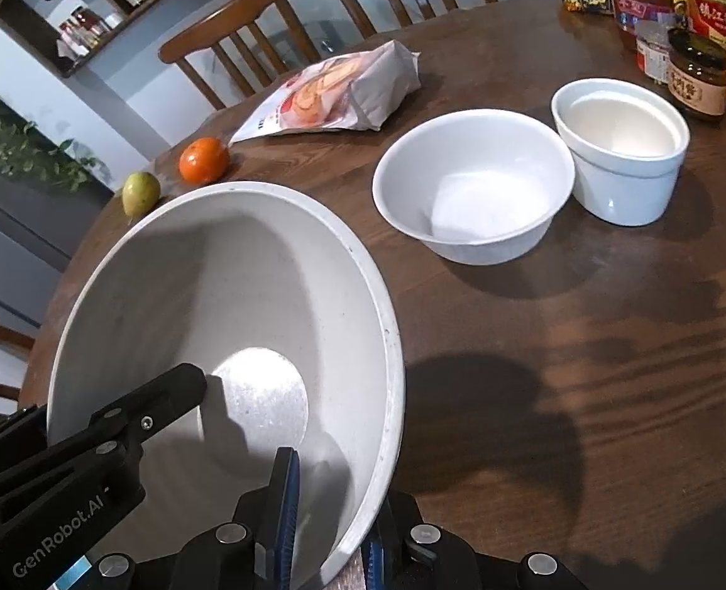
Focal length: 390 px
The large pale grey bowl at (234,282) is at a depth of 147 millimeters.
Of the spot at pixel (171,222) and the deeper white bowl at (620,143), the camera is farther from the deeper white bowl at (620,143).
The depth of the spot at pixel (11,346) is 556 millimeters.
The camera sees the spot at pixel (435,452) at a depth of 180 millimeters.
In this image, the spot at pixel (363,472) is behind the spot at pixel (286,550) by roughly 29 millimeters.
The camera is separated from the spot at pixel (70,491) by 64 millimeters.
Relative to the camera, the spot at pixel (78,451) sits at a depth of 85 millimeters.
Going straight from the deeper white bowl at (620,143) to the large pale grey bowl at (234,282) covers 259 millimeters.
